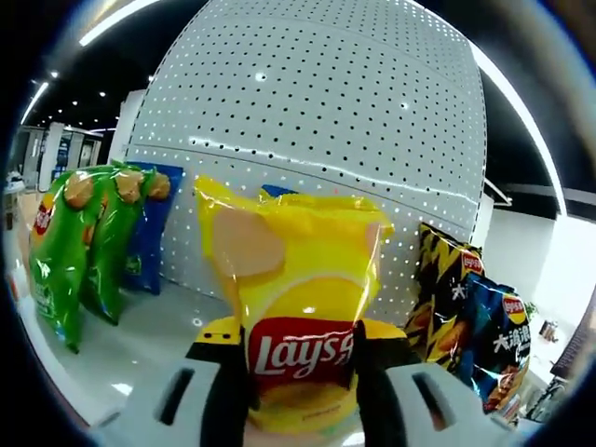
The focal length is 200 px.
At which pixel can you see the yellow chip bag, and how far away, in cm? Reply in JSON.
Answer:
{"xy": [296, 317], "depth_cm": 6.9}

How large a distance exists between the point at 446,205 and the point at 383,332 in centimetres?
30.2

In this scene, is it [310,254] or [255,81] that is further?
[255,81]

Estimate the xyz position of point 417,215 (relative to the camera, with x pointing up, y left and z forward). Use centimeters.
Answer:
(1.3, -17.7, 28.1)

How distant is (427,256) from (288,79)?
1.110ft

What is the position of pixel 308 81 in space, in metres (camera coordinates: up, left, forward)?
(0.214, -0.002, 0.239)

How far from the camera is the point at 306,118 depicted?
0.249 metres

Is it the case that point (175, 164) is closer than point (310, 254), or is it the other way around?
point (310, 254)

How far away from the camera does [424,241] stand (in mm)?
270

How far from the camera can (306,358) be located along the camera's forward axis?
6.6 cm

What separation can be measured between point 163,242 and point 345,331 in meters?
0.308

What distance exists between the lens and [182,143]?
0.237m

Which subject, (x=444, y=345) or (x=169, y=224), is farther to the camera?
(x=169, y=224)

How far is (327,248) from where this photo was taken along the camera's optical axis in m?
0.078

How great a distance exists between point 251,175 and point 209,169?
6.4 centimetres

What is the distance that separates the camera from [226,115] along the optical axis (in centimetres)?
23.8

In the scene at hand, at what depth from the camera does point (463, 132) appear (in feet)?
0.872

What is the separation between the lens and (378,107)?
9.91 inches
